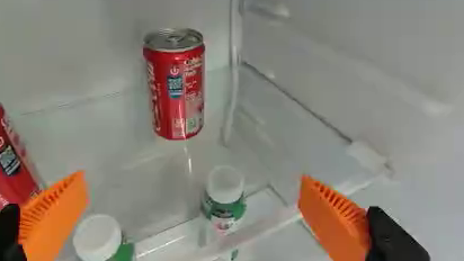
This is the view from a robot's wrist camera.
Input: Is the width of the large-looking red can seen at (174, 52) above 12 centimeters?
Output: No.
